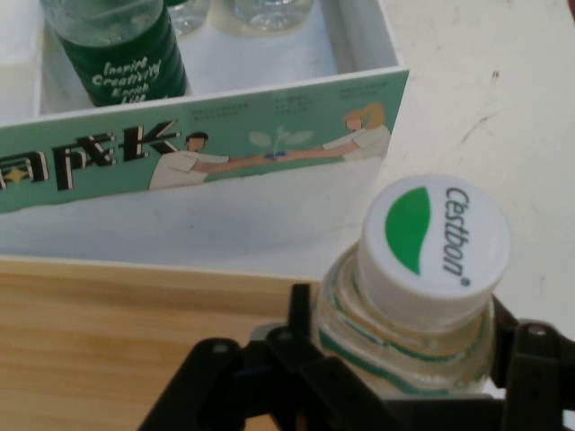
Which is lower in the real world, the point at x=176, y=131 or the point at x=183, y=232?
The point at x=183, y=232 is lower.
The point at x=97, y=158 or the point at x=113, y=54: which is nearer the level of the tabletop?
The point at x=97, y=158 is lower.
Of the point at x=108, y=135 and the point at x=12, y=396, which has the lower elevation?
It's the point at x=12, y=396.
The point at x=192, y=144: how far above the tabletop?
It's 4.2cm up.
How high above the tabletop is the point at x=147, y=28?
It's 10.0cm up.
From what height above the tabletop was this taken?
It's 30.6cm up.
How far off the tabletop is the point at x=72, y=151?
Its height is 5.2cm.
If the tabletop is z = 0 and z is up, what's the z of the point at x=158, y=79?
It's 6.7cm up.
